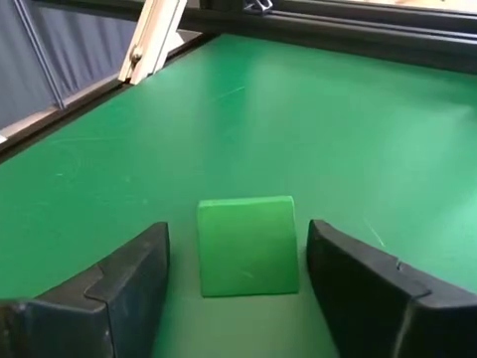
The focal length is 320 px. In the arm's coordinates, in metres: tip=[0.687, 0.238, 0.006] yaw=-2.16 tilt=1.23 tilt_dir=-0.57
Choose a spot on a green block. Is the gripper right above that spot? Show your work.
Green block: pixel (246, 245)
Going straight down, the gripper lands at: (242, 233)
Error right in the picture: about 0.001 m
Error up in the picture: about -0.008 m
Picture right, in the arm's axes = (cos(yaw), sin(yaw)) = (cos(-2.16), sin(-2.16)) = (-0.556, -0.831)
Picture up, in the arm's axes = (-sin(yaw), cos(yaw)) = (0.831, -0.556)
Move = error right * picture right + error up * picture up = 0.001 * (-0.556, -0.831) + (-0.008) * (0.831, -0.556) = (-0.007, 0.004) m
Goal = tip + move = (0.687, 0.238) + (-0.007, 0.004) = (0.680, 0.242) m
Distance to move = sqrt((-0.007)^2 + 0.004^2) = 0.008 m
Lined up (within 0.02 m)? 0.008 < 0.02, so yes
